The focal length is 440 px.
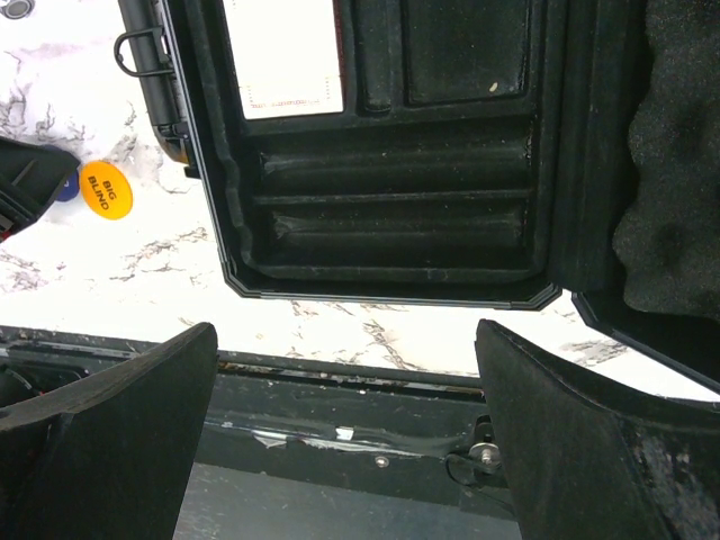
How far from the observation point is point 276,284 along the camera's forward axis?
0.302 m

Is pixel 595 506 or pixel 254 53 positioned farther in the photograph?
pixel 254 53

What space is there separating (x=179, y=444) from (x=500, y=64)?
242 millimetres

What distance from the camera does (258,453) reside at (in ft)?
1.469

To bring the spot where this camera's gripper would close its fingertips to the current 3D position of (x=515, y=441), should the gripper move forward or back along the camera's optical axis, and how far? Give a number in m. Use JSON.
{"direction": "back", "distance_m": 0.039}

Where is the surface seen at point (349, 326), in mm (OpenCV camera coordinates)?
(-11, 43, 355)

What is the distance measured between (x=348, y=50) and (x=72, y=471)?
0.791 ft

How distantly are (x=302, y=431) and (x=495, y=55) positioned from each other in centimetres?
35.1

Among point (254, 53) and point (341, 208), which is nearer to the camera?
point (254, 53)

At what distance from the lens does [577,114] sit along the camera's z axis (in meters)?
0.202

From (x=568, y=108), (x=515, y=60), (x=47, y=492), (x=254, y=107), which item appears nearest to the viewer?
(x=47, y=492)

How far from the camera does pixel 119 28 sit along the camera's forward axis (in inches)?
11.88

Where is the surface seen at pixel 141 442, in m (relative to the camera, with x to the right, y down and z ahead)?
(-0.049, 0.038, 0.097)

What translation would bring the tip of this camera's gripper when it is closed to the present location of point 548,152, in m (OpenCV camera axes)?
(0.101, -0.082, 0.076)

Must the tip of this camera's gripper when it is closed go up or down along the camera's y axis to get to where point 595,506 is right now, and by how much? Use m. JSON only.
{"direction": "down", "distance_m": 0.020}

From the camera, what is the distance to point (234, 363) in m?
0.409

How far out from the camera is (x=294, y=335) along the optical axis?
374 millimetres

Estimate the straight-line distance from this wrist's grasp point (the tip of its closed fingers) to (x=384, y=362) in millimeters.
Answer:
220

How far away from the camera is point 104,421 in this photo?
0.274ft

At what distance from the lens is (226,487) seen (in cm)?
48.7

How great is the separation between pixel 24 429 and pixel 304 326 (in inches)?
11.93

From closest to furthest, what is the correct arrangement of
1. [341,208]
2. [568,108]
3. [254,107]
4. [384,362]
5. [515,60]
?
[568,108] → [515,60] → [254,107] → [341,208] → [384,362]

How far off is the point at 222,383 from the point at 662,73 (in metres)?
0.403

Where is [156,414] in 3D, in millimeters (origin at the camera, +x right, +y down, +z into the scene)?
(-49, 34, 104)

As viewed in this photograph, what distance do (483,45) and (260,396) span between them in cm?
34.2

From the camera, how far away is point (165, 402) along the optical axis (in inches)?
4.29

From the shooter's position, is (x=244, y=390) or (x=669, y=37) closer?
(x=669, y=37)
